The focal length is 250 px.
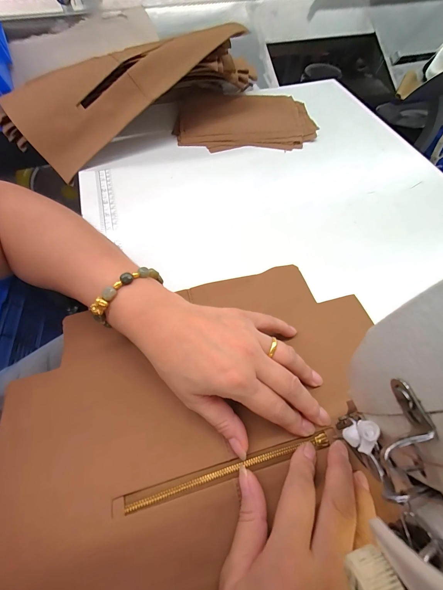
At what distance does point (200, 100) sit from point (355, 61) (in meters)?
2.293

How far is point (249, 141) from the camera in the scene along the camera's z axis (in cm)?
41.2

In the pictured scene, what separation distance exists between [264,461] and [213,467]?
0.041m

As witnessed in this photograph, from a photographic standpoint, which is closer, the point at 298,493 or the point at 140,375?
the point at 298,493

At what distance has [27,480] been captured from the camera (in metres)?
0.195

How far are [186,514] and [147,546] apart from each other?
3.2cm

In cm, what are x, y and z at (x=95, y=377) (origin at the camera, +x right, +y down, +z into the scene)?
(-11.9, 7.8, 23.4)

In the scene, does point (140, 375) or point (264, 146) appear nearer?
point (140, 375)

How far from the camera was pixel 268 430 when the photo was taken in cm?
21.3

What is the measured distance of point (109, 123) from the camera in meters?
0.364

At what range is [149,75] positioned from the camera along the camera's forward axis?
0.357 metres

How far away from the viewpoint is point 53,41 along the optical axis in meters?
0.561

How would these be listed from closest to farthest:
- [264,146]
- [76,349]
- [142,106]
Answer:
1. [76,349]
2. [142,106]
3. [264,146]

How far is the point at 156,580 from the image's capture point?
16.8cm

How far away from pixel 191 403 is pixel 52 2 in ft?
2.983

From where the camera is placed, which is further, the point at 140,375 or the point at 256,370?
the point at 140,375

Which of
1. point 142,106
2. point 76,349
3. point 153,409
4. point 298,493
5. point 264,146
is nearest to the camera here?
point 298,493

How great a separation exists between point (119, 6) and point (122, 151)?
50.5 cm

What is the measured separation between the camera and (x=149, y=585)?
167mm

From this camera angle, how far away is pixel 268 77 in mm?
663

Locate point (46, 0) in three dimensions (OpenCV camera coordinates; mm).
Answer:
(-402, -674, 567)

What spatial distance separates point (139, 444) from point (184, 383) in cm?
7.0

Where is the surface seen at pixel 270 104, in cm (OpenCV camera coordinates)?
(9.0, -34.8, 45.2)
